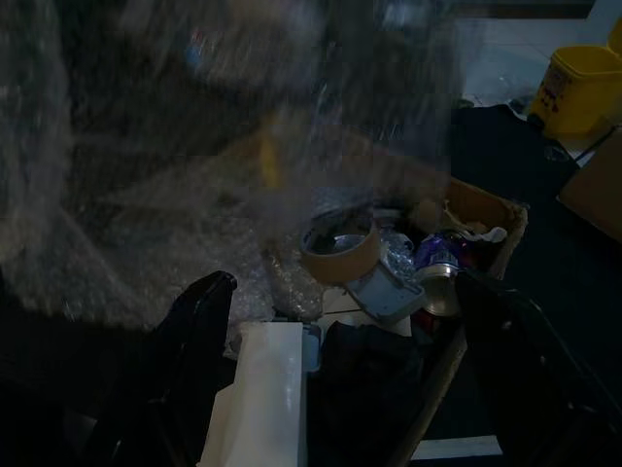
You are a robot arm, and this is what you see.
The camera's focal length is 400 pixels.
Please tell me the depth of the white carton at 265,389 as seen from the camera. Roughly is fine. 0.24m
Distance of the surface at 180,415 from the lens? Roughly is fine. 0.07m
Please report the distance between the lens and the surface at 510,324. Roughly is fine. 0.08m
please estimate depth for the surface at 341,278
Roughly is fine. 0.35m
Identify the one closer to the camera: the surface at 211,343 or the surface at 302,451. The surface at 211,343
